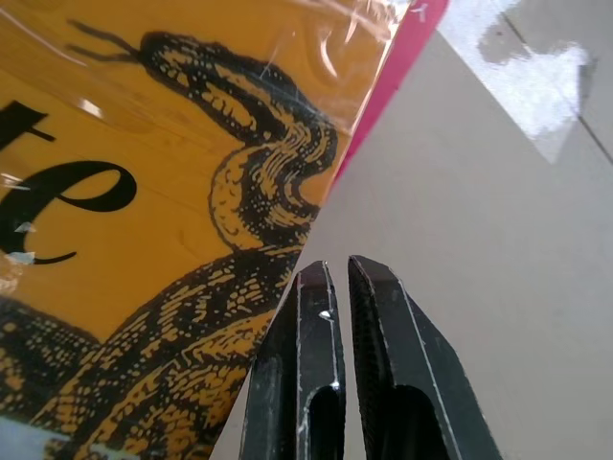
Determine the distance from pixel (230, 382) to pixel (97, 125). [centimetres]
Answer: 6.3 centimetres
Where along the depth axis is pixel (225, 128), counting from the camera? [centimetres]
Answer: 8.8 centimetres
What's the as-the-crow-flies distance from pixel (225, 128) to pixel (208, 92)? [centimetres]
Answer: 0.9 centimetres
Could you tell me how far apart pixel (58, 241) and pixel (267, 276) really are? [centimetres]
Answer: 4.4 centimetres
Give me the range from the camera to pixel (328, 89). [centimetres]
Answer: 9.5 centimetres
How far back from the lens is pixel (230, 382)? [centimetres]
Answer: 8.0 centimetres
